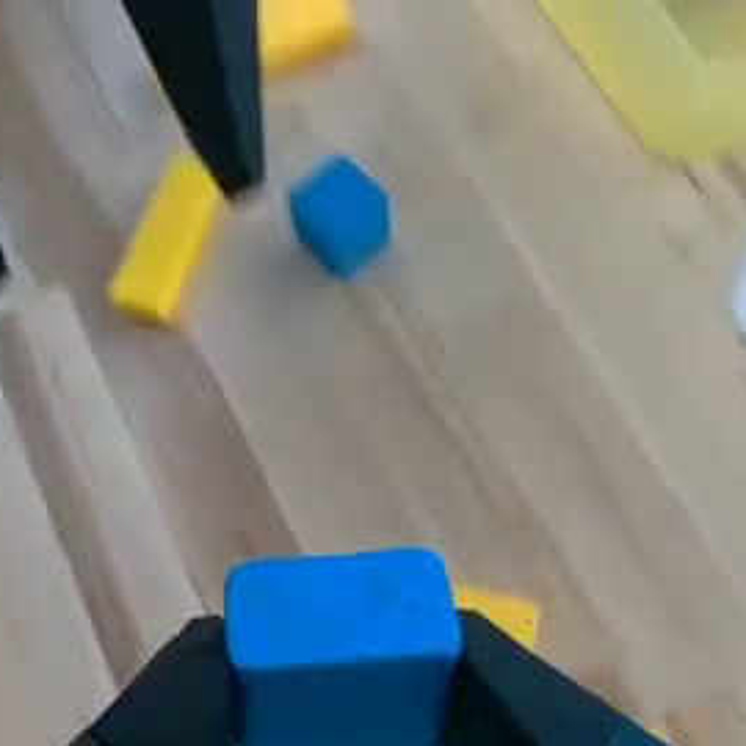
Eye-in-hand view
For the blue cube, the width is 39 mm.
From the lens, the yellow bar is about 388 mm away.
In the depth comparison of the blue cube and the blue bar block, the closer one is the blue bar block.
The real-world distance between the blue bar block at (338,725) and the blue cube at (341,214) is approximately 300 mm.
